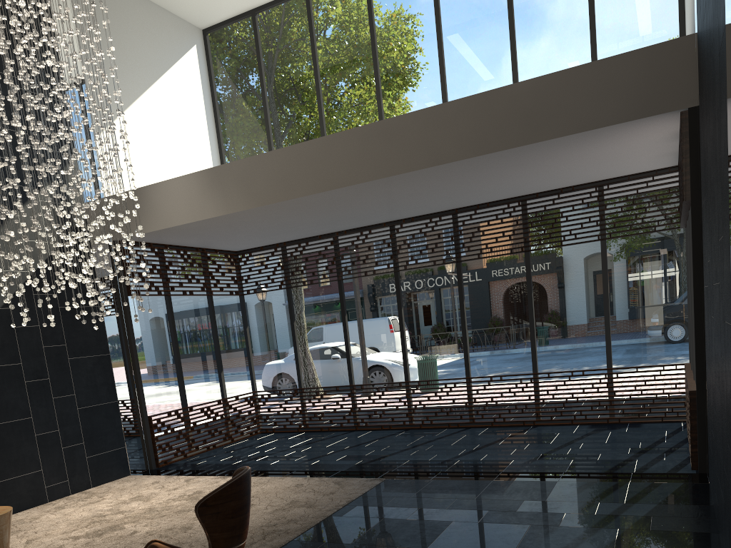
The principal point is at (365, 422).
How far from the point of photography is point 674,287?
6.87 m

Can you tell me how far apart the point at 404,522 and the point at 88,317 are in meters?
4.63

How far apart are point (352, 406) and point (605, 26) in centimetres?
543

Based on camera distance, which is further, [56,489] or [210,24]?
[210,24]

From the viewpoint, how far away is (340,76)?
8116mm

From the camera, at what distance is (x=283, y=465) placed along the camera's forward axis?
7080 millimetres

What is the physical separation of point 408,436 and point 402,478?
2.21 meters

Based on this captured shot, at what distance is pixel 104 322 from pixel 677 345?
659cm

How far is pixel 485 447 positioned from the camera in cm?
688

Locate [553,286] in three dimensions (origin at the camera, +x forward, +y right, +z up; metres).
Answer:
(7.43, 2.27, 1.63)

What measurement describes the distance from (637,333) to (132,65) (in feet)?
22.9

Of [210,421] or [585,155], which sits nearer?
[585,155]

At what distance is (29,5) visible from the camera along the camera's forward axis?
5.03 m

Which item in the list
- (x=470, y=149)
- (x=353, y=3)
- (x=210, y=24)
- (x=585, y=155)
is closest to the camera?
(x=470, y=149)

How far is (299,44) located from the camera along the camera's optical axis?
27.2 feet

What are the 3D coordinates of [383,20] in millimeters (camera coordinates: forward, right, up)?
(7738, 229, 5049)

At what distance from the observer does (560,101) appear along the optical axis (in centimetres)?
494

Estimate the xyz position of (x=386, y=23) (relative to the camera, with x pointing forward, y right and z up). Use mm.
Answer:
(7727, 264, 5006)

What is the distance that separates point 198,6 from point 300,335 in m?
4.57

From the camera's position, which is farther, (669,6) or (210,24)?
(210,24)

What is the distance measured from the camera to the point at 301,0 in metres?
8.16

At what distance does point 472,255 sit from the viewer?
774cm

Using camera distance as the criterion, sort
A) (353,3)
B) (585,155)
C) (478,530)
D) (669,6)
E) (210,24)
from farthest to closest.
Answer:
(210,24)
(353,3)
(669,6)
(585,155)
(478,530)
